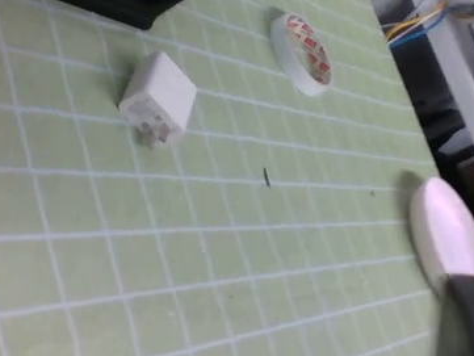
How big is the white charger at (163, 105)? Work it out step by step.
Actual span ≈ 5.3 cm
Edges: (133, 75), (186, 128)
Span in pixels = √((186 - 133)² + (128 - 75)²) = 75 px
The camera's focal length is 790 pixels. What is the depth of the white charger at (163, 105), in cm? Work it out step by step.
Depth = focal length · actual span / span in pixels = 790 · 5.3 / 75 = 55.8 cm
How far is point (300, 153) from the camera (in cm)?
74.0
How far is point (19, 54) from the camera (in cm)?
50.1
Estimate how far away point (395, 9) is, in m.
1.22
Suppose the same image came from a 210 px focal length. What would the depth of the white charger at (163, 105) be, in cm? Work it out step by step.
Depth = focal length · actual span / span in pixels = 210 · 5.3 / 75 = 14.8 cm
